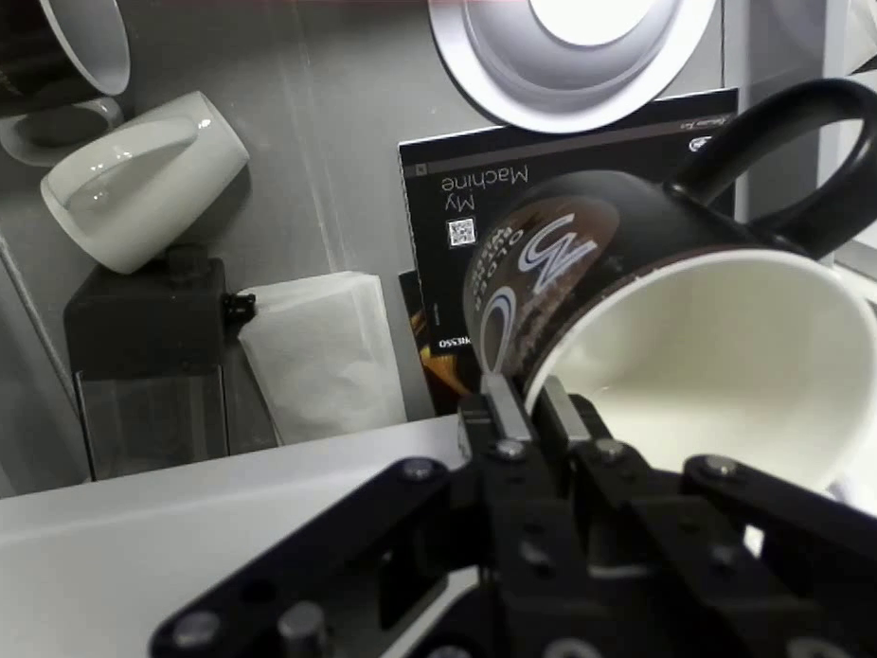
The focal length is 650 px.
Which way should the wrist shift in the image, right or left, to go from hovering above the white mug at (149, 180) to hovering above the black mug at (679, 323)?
Right
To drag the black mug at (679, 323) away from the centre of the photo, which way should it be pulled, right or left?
Right
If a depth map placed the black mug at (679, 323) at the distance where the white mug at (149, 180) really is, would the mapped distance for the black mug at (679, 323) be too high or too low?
Too high
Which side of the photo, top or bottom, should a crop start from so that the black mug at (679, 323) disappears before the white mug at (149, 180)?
Bottom
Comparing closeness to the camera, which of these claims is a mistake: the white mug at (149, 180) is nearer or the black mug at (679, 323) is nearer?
The white mug is nearer
